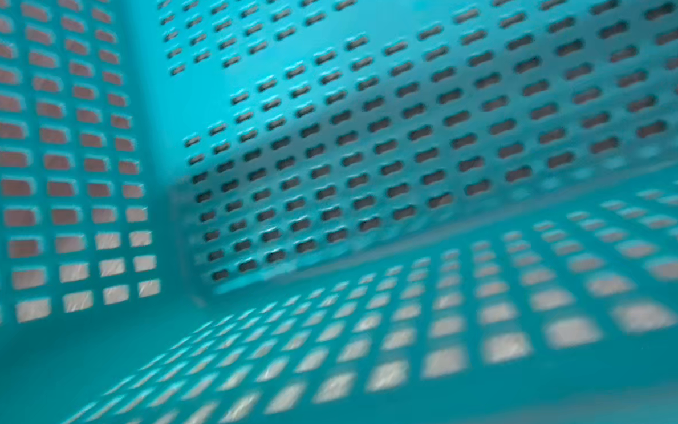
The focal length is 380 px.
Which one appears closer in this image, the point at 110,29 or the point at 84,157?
the point at 84,157

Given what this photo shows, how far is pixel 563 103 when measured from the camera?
5.24 inches

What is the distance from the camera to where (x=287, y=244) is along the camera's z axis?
17.0 centimetres

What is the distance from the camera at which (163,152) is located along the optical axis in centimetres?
20.3

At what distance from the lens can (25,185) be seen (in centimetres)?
15.6

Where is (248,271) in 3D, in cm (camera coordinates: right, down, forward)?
(-4.0, 2.5, 17.8)

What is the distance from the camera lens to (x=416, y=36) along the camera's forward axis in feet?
0.508

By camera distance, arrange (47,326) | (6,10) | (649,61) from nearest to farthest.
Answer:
(649,61)
(47,326)
(6,10)

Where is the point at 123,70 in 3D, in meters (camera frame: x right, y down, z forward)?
(-0.108, -0.067, 0.204)

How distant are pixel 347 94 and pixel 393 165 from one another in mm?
35

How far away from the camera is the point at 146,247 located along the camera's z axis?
188 millimetres

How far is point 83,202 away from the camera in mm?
172

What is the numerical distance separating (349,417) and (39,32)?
0.670ft

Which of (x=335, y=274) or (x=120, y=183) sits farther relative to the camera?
(x=120, y=183)

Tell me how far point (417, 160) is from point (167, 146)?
0.129 meters

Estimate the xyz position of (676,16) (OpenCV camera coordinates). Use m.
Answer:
(0.118, -0.063, 0.124)

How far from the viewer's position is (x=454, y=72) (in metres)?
0.148

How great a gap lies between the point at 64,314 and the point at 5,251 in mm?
29

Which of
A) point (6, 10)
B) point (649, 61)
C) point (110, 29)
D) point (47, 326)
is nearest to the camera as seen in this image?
point (649, 61)

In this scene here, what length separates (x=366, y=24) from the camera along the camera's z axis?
0.163m

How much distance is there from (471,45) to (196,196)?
14.0cm

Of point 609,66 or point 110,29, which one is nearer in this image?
point 609,66

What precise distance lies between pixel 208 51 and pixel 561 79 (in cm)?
16.0
